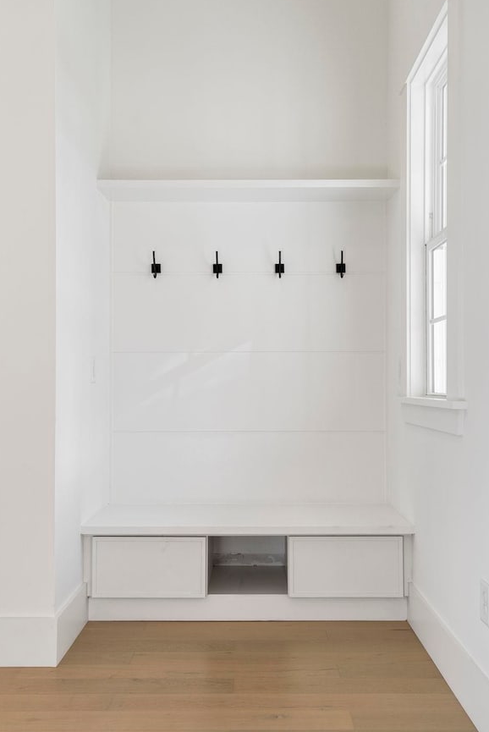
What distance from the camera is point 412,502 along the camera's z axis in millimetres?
2829

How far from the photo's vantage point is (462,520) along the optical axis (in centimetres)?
214

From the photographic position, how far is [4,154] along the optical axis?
246 cm

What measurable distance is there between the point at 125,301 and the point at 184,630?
159cm

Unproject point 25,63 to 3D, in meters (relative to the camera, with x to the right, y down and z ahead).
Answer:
(-0.82, -1.14, 2.45)

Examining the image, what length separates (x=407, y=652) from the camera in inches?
99.7

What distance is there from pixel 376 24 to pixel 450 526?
2568 millimetres

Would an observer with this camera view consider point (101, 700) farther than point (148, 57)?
No

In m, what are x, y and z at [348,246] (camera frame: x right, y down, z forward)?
(0.54, -0.61, 3.33)

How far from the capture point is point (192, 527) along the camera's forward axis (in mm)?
2806

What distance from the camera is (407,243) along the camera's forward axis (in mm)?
2860

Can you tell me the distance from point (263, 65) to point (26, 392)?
2094mm

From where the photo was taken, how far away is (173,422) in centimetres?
332

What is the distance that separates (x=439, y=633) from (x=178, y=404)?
1619 millimetres

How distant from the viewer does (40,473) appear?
2454 millimetres

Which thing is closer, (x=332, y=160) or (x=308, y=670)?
(x=308, y=670)

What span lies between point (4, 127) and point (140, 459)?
166cm

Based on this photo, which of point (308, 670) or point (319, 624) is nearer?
point (308, 670)

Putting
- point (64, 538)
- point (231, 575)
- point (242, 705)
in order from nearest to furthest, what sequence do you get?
point (242, 705) < point (64, 538) < point (231, 575)

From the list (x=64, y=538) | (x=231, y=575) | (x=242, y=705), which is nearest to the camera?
(x=242, y=705)

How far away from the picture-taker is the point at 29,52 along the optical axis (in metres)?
2.46

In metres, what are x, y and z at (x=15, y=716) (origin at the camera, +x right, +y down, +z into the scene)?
(-0.73, 1.12, 2.09)

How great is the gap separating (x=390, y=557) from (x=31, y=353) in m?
1.72
